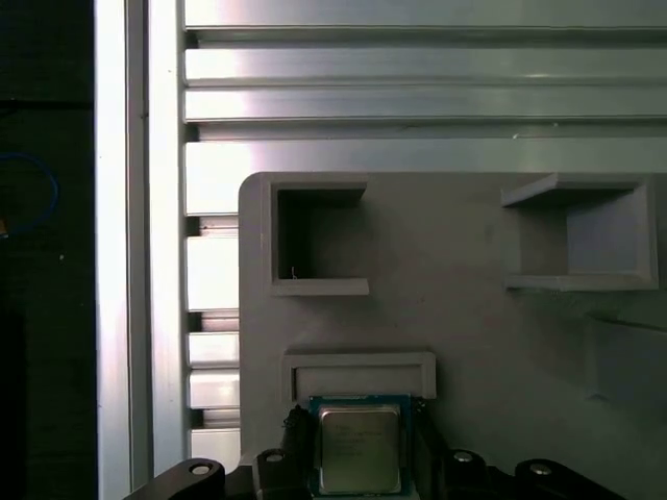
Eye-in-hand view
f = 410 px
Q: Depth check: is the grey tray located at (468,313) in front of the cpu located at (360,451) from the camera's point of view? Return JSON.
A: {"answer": false}
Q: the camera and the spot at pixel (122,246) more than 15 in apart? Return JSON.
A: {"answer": false}
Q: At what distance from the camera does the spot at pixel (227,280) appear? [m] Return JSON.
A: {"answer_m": 0.171}
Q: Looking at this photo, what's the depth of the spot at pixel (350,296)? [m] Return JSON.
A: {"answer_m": 0.167}
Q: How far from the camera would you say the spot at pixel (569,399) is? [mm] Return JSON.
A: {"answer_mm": 169}
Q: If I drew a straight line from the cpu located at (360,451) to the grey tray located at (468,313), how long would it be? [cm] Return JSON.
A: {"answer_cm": 6.9}
